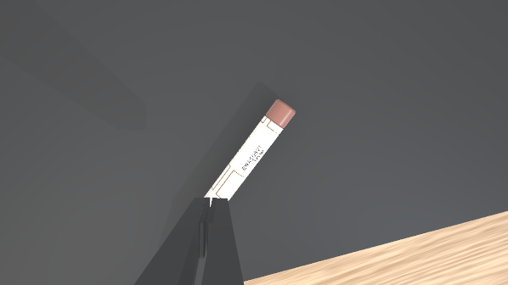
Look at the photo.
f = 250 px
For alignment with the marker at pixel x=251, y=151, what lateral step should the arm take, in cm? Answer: right by 2.2 cm
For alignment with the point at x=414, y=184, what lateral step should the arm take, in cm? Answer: right by 13.6 cm
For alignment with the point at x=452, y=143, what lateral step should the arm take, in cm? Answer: right by 15.8 cm
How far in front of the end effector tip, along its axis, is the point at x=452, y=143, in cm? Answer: 4.4 cm
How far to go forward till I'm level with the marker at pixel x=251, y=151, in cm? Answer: 2.9 cm
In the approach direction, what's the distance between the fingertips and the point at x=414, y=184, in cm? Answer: 4.5 cm
